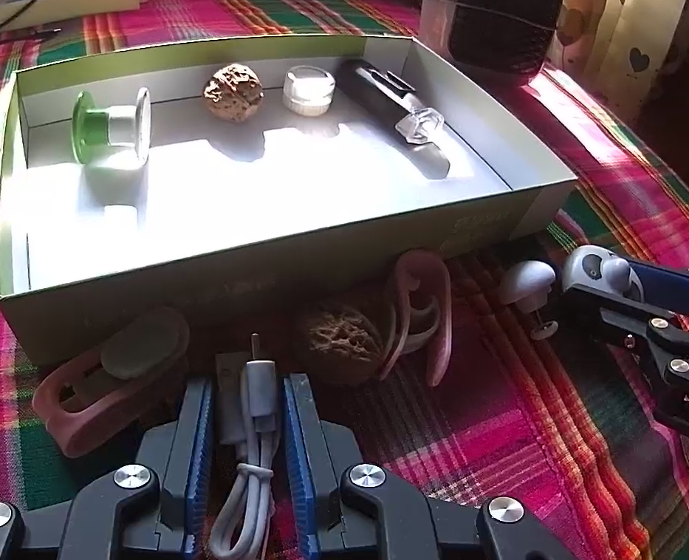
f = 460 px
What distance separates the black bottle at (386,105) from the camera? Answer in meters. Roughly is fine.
0.24
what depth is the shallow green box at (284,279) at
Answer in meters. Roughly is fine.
0.14
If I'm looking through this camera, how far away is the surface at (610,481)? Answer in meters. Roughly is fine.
0.14
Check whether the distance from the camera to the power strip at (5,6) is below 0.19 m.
nope
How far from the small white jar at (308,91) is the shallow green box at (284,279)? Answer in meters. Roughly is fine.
0.13
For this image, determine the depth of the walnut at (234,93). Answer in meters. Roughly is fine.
0.20
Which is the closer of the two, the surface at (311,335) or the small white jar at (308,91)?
surface at (311,335)
